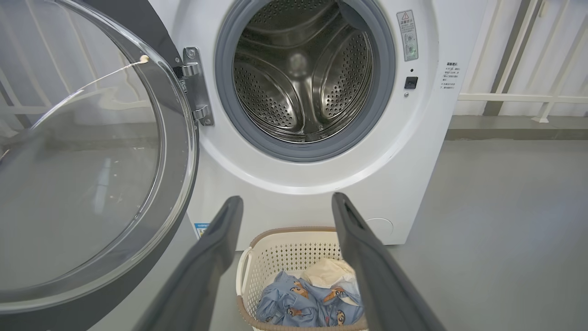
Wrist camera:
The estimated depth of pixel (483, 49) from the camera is 44 inches.
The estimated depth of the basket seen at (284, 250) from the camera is 22 inches.
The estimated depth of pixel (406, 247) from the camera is 25 inches.
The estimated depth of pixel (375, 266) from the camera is 3 inches.
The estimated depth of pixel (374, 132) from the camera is 18 inches.
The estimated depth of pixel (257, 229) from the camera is 22 inches.
